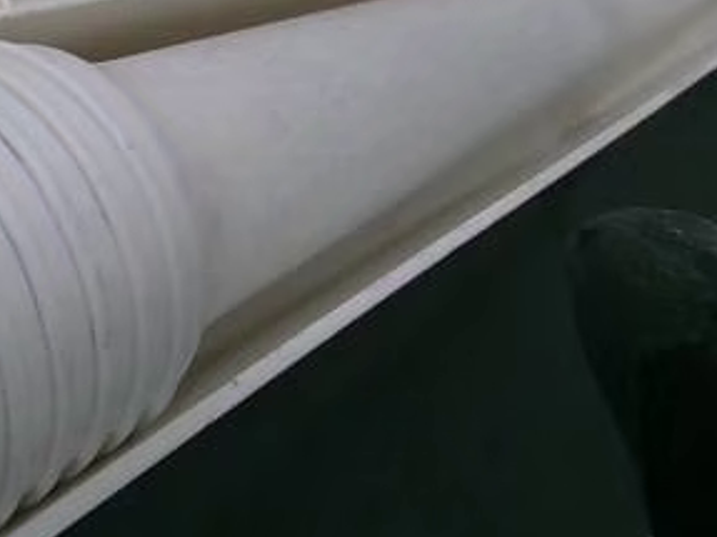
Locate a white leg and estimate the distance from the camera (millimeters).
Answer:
(146, 216), 88 millimeters

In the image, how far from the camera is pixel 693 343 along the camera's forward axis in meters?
0.082

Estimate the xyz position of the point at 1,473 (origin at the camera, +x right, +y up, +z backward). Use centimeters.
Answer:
(-2.9, -1.7, -8.3)

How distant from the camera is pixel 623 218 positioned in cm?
10.0

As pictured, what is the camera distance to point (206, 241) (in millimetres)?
98

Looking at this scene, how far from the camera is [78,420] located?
0.086 m

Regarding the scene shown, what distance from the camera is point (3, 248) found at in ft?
0.254

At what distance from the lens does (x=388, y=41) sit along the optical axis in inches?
5.54

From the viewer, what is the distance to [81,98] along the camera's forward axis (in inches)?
3.42

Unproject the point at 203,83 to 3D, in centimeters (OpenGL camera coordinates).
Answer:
(-1.7, 2.0, -10.9)

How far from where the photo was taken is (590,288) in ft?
0.324
